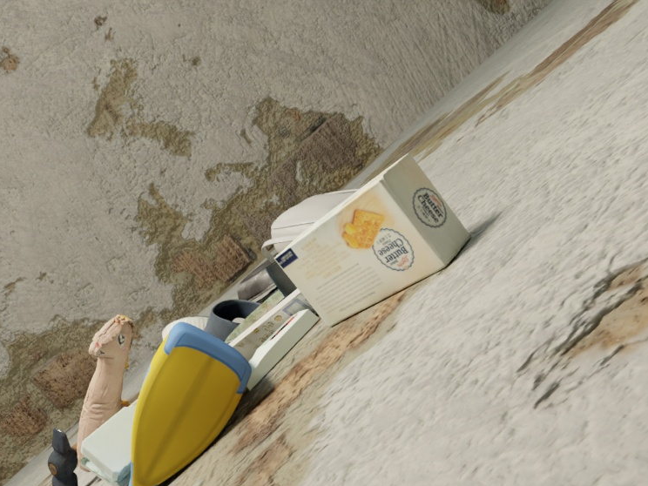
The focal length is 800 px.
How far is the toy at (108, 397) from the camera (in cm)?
123.3
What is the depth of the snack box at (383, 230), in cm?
83.5
